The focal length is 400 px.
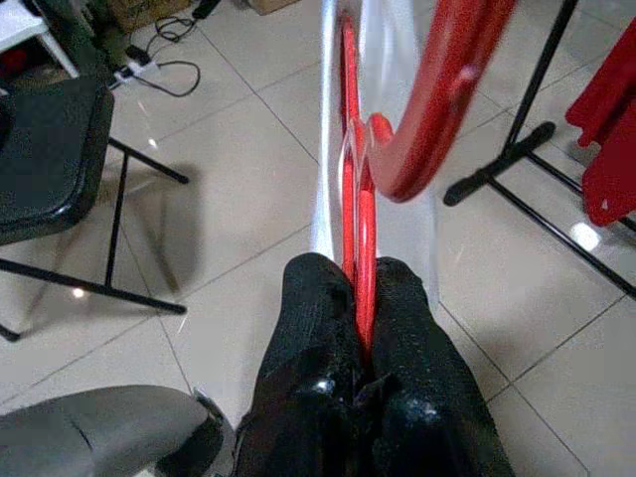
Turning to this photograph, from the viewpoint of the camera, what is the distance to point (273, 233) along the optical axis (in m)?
1.00

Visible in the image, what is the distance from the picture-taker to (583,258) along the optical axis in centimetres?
87.3

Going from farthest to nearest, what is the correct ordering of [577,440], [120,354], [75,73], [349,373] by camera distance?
[75,73] → [120,354] → [577,440] → [349,373]

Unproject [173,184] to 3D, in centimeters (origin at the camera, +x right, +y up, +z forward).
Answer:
(-41.5, 14.5, 114.0)

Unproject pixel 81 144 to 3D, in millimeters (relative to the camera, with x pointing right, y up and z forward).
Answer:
(-441, 168, 740)

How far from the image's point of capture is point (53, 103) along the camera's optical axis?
0.82m

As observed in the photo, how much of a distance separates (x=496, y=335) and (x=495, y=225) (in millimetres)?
260

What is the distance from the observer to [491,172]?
3.200 ft

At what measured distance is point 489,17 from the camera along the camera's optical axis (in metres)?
0.05

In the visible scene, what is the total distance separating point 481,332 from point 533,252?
0.23 metres

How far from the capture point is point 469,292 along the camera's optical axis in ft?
2.82

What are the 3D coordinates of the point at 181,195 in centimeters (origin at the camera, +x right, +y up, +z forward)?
(-38.4, 11.1, 111.6)

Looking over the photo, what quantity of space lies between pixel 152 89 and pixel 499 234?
3.924 ft

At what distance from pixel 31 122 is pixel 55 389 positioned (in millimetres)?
578

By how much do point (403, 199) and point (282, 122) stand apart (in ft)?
3.91

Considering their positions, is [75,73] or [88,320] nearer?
[88,320]

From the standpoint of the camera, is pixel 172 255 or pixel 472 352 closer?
pixel 472 352

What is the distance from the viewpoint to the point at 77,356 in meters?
0.93

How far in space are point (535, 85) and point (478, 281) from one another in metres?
0.42

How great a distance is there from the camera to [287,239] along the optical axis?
38.65 inches

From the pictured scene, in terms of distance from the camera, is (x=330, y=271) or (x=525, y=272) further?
(x=525, y=272)

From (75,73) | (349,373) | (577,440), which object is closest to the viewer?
(349,373)

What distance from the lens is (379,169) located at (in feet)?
0.21
